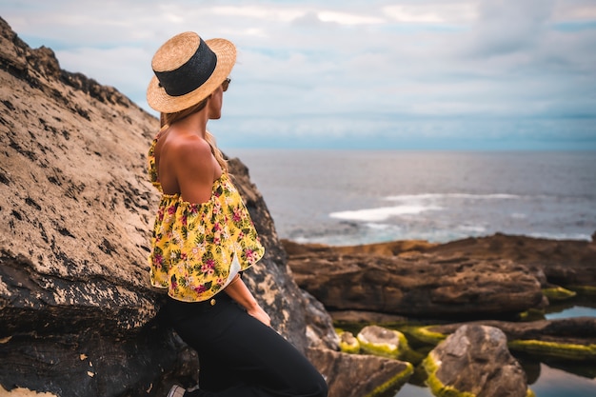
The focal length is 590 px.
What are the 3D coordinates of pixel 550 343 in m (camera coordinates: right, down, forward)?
(4.38, 2.51, 10.16)

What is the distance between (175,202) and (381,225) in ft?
119

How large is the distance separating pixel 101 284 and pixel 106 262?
0.19 m

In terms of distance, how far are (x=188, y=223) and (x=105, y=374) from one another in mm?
1244

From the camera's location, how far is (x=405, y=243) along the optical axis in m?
20.8

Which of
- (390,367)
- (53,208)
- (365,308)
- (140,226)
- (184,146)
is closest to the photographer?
(184,146)

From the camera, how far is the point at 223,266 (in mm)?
3523

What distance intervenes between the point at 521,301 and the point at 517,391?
4.32 m

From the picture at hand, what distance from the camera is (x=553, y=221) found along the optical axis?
144 feet

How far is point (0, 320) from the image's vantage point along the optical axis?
3.31m

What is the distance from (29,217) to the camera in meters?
3.81

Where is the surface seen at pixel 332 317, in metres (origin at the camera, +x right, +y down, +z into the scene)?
(0.70, 2.41, 11.84)

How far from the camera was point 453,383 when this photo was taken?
26.5ft

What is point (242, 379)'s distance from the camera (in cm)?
366

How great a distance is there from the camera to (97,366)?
3855mm

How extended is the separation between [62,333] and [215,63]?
196cm

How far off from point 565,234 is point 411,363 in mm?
30809

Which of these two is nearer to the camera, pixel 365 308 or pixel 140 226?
pixel 140 226

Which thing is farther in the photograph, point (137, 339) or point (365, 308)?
point (365, 308)

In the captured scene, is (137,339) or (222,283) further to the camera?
(137,339)

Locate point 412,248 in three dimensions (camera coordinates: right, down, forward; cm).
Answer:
(397, 171, 2025)

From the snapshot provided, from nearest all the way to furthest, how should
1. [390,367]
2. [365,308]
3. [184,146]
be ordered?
[184,146] → [390,367] → [365,308]

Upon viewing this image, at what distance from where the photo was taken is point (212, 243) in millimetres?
3529
